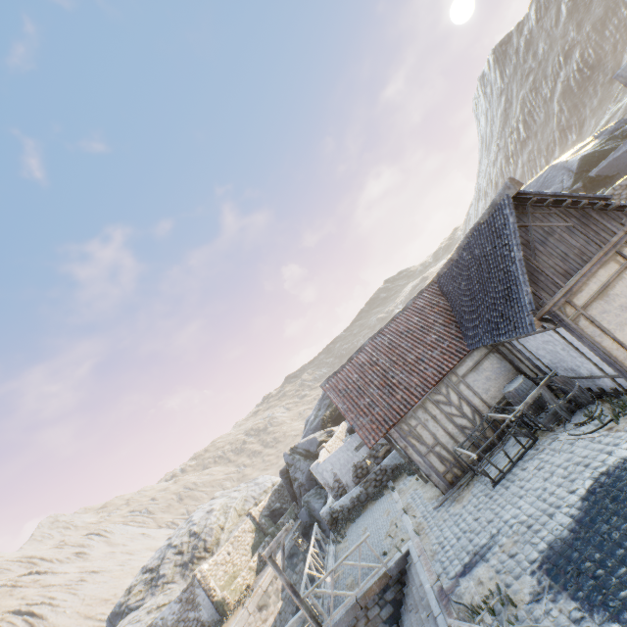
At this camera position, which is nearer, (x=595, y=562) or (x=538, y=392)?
(x=595, y=562)

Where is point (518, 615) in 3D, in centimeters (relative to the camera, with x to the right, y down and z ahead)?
(382, 562, 583)

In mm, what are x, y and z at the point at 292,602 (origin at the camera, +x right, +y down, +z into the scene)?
(-1334, 18339, 19859)

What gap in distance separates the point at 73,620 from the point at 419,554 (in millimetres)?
56689

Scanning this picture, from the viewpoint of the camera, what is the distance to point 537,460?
29.4ft

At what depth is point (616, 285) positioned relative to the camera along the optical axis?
324 inches

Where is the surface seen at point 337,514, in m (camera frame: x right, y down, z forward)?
(1.31, 11.00, 17.12)

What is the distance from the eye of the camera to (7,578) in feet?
175

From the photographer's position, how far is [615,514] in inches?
235

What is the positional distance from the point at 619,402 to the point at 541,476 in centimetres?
278

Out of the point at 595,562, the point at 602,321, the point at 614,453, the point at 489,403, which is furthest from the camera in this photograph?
the point at 489,403

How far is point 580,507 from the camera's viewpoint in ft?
21.9

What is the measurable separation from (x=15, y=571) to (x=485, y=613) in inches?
3551

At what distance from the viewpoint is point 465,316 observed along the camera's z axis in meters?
12.2

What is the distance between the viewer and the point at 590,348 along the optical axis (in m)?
8.09

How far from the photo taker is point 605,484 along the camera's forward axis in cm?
664

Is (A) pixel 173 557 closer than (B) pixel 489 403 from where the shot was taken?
No

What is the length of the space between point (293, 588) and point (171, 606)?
15.7 m

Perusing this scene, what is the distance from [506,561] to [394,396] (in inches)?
238

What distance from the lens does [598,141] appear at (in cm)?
2211

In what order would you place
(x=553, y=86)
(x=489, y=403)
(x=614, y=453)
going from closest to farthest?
1. (x=614, y=453)
2. (x=489, y=403)
3. (x=553, y=86)

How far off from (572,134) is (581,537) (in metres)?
90.0

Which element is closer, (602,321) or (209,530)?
(602,321)
